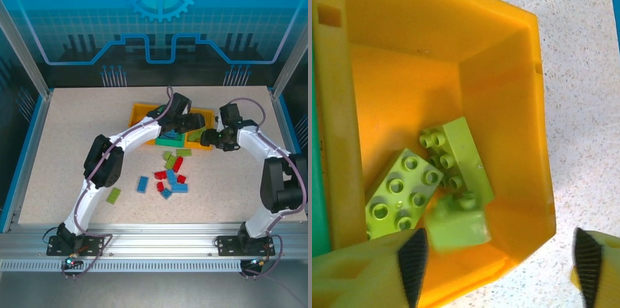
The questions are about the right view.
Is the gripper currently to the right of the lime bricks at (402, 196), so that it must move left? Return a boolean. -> True
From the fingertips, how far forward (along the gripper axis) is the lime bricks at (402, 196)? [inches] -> 2.2in
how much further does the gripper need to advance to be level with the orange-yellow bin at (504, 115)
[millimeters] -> 108mm
